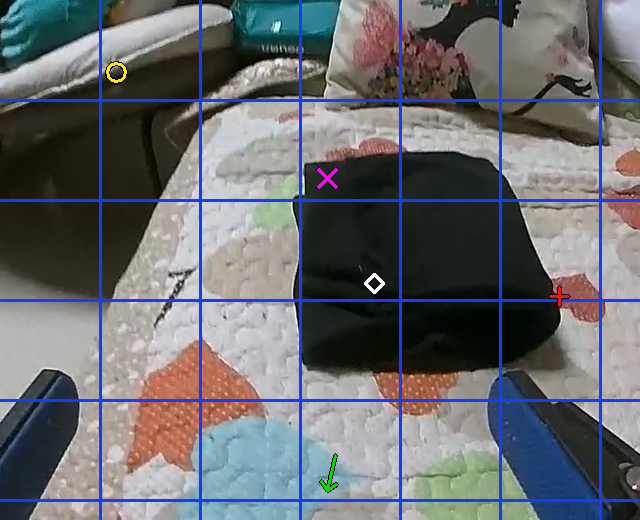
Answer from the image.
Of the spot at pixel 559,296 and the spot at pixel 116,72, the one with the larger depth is the spot at pixel 116,72.
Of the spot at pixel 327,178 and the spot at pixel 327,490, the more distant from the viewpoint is the spot at pixel 327,178.
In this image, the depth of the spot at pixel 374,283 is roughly 0.319 m.
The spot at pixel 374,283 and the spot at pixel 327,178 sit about 0.104 m from each other.
